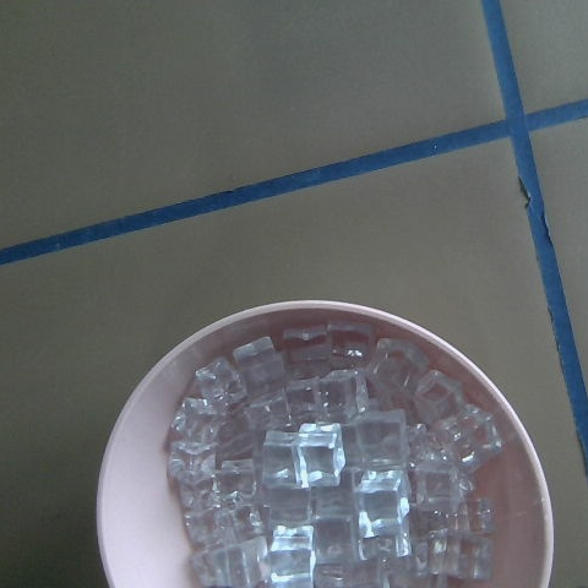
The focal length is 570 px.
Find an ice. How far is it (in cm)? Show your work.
Pixel: (319, 441)
Edges: (319, 424), (321, 485)
Apparent span = sqrt((321 - 319)**2 + (485 - 424)**2) = 61 px
Physical span ~ 3.0 cm
Distance from the camera = focal length * physical span / apparent span = 570 * 3.0 / 61 = 28.0 cm
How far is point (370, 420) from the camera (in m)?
0.281
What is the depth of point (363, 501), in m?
0.283
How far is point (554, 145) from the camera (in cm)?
32.3
